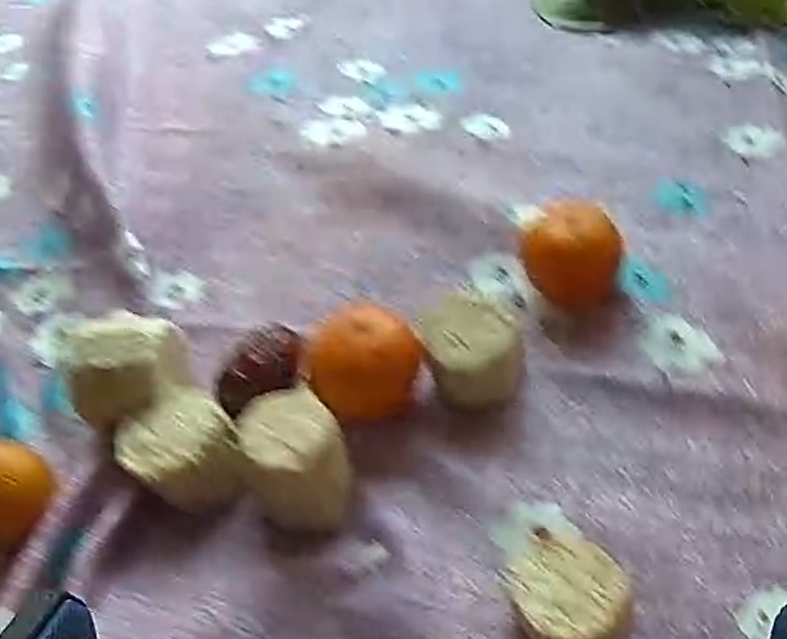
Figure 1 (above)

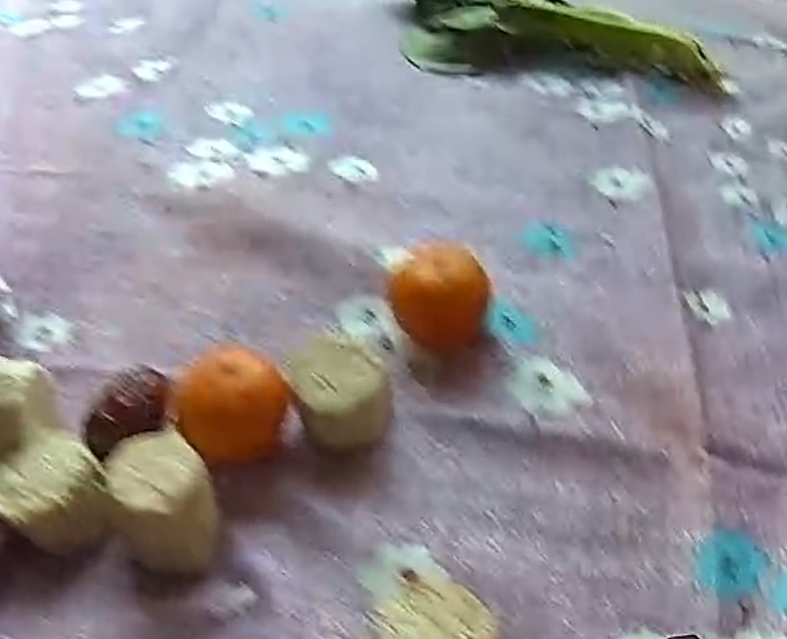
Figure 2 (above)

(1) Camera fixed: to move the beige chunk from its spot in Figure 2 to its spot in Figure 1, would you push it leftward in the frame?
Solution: no
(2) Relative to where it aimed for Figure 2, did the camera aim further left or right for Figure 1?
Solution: left
